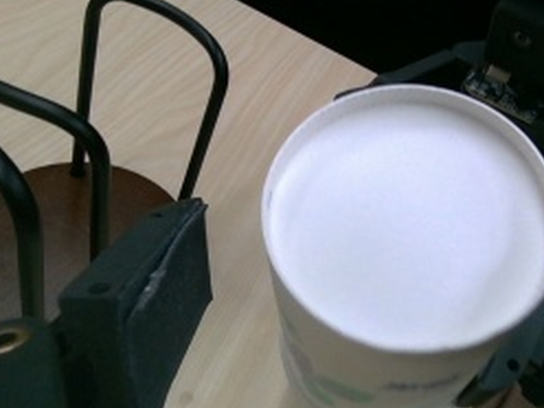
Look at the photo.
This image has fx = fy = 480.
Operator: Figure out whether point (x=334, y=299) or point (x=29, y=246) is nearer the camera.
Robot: Point (x=334, y=299)
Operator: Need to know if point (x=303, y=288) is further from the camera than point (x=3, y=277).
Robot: No
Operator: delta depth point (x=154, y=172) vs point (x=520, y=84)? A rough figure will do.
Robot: Approx. 16 cm
